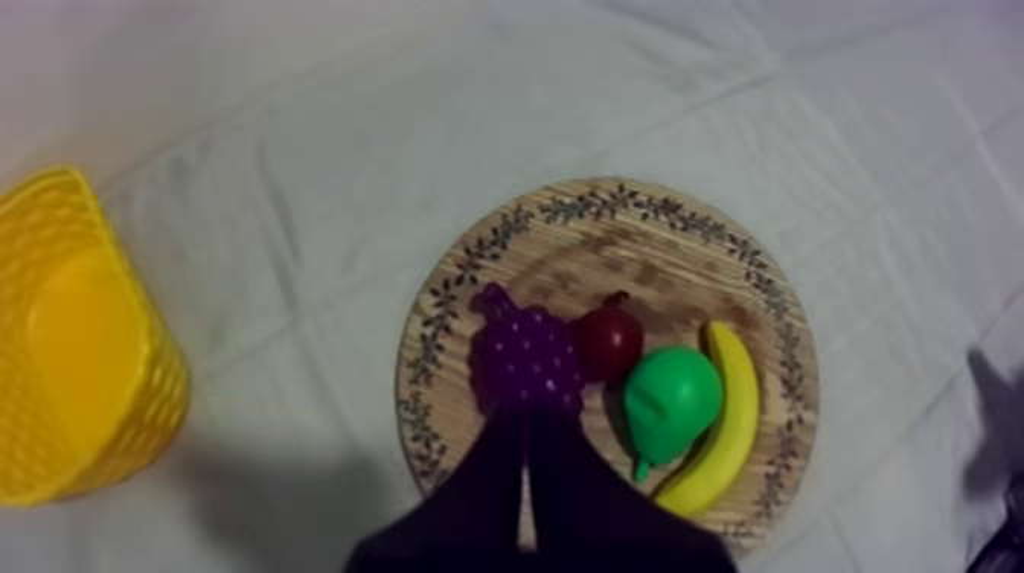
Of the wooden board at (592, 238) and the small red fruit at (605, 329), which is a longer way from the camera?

wooden board

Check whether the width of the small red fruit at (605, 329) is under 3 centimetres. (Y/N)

N

